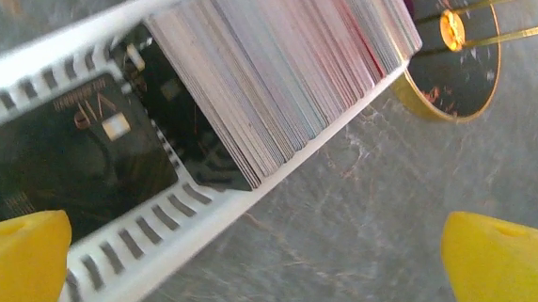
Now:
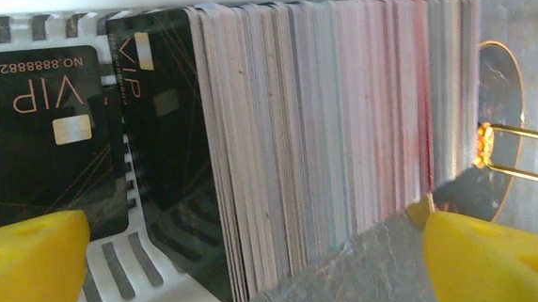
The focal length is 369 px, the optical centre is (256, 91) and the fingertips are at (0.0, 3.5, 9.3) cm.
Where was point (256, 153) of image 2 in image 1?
[224, 88]
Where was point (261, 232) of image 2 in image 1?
[250, 135]
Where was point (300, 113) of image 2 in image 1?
[245, 53]
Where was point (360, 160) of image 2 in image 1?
[308, 70]
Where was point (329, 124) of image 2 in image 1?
[270, 53]
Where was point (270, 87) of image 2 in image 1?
[216, 45]
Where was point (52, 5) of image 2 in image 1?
[68, 53]
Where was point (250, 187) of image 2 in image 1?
[229, 110]
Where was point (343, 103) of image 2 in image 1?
[275, 36]
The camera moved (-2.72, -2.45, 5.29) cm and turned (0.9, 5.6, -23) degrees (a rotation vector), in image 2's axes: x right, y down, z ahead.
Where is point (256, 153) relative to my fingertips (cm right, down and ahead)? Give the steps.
In image 1: (224, 88)
Lens distortion: small
Without the rotation = (224, 88) rotated by (-0.9, -5.6, 23) degrees = (191, 74)
Disparity in y = 74 - 153 = -79 px
Pixels from centre = 74 - 91 = -17 px
Depth = (focal length * move down - pixels from centre * move ahead) / disparity = (369 * (-2.45) - (-17) * 5.29) / (-79) = (-904.05 - (-89.93)) / (-79) = -814.12 / (-79) = 10.3 cm
Right of the camera = (x - centre x) * depth / focal length = (256 - 256) * 10.3 / 369 = 0.0 cm
Down from the camera = (y - centre y) * depth / focal length = (153 - 91) * 10.3 / 369 = 1.7 cm
From the fingertips = (right, down, depth) - fingertips = (0.0, 1.7, 10.3) - (0.0, 3.5, 9.3) = (0.0, -1.8, 1.0) cm
Between the fingers? no
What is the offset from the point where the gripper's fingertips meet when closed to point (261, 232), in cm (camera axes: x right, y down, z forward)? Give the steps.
In image 1: (250, 135)
Lens distortion: small
Without the rotation = (250, 135) rotated by (-0.9, -5.6, 23) degrees = (197, 128)
Disparity in y = 128 - 232 = -104 px
Pixels from centre = 128 - 91 = 37 px
Depth = (focal length * move down - pixels from centre * move ahead) / disparity = (369 * (-2.45) - 37 * 5.29) / (-104) = (-904.05 - 195.73) / (-104) = -1099.78 / (-104) = 10.6 cm
Right of the camera = (x - centre x) * depth / focal length = (261 - 256) * 10.6 / 369 = 0.1 cm
Down from the camera = (y - centre y) * depth / focal length = (232 - 91) * 10.6 / 369 = 4.1 cm
From the fingertips = (right, down, depth) - fingertips = (0.1, 4.1, 10.6) - (0.0, 3.5, 9.3) = (0.1, 0.6, 1.3) cm
Between the fingers? maybe
